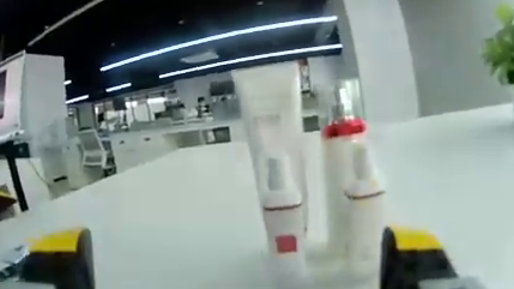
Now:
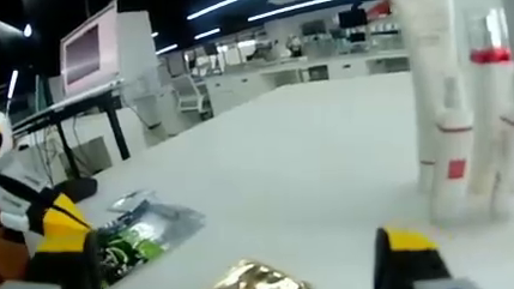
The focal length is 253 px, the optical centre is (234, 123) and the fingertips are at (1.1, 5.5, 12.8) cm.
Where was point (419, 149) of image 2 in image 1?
[264, 222]
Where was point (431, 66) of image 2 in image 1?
[267, 146]
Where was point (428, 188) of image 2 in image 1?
[270, 260]
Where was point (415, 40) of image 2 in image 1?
[252, 119]
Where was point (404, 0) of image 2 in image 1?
[246, 80]
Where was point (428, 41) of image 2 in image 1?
[267, 120]
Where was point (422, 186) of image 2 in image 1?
[269, 257]
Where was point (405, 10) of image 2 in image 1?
[245, 90]
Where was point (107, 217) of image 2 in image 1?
out of view
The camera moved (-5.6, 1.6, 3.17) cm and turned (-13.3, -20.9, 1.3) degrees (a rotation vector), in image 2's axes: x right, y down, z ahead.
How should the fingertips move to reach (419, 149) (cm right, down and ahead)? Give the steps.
Same point in image 1: (264, 222)
Lens distortion: too large to triangulate
Depth ≈ 18.4 cm
Right of the camera ≈ 16.9 cm
Down from the camera ≈ 2.3 cm
Offset = (right, down, depth) − fingertips = (16.9, 2.3, 18.4) − (1.1, 5.5, 12.8) = (15.8, -3.2, 5.6) cm
Between the fingers? no
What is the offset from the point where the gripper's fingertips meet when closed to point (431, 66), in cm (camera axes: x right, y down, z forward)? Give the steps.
Same point in image 1: (267, 146)
Lens distortion: too large to triangulate
Depth ≈ 15.4 cm
Right of the camera ≈ 15.9 cm
Down from the camera ≈ -4.6 cm
Offset = (right, down, depth) − fingertips = (15.9, -4.6, 15.4) − (1.1, 5.5, 12.8) = (14.8, -10.1, 2.6) cm
Between the fingers? no
